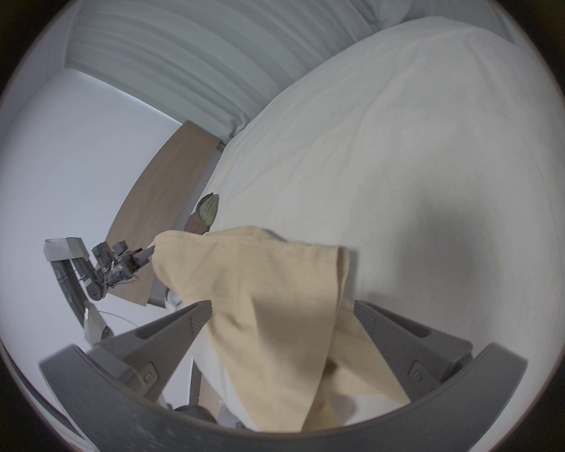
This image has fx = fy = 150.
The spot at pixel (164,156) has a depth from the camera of 37 in.
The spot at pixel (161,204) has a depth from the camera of 35 in.
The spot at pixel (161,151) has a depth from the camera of 36 in.
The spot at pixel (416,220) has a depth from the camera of 4 in.
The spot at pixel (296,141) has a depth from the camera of 13 in.
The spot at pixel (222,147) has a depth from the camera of 52 in.
